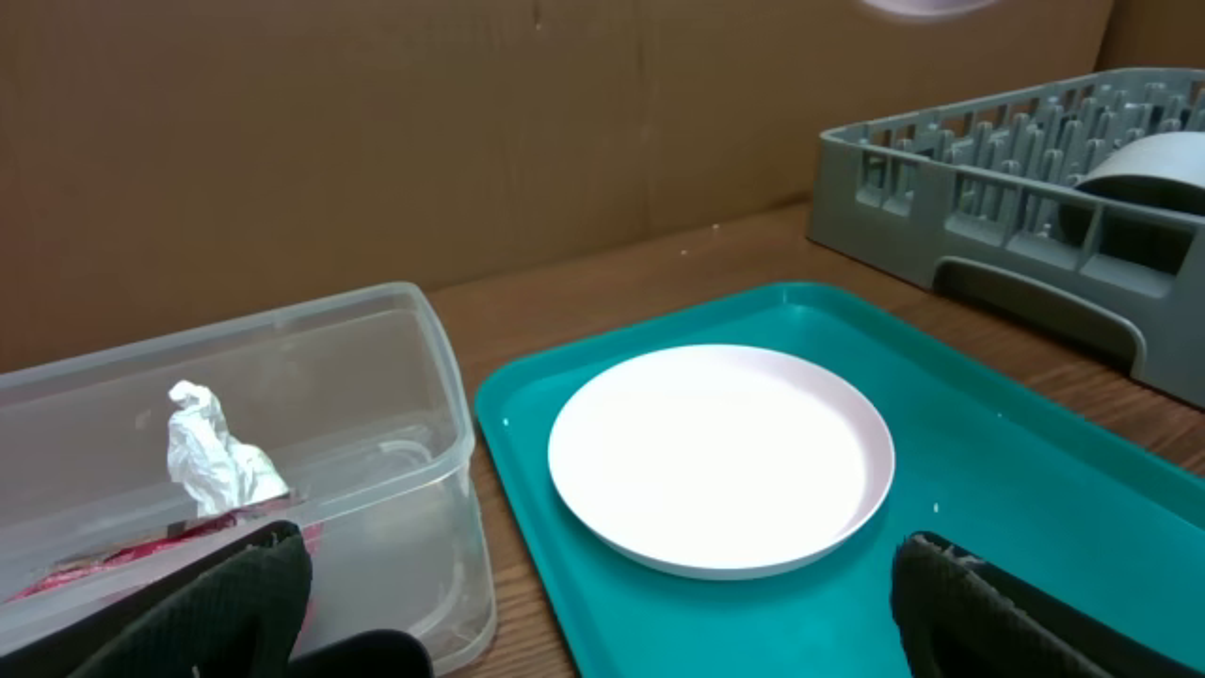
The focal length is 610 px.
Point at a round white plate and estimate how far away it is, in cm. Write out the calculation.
Position in the image: (722, 452)
Edges: (550, 462), (893, 462)
Size in the image = 893 − 550 = 343 px
True size ≈ 18.1 cm
Depth = focal length × true size ÷ size in the image = 610 × 18.1 ÷ 343 = 32.2 cm
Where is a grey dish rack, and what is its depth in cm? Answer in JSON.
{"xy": [951, 204], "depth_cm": 47.2}
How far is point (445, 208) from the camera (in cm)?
57.9
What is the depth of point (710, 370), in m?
0.409
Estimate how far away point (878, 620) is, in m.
0.258
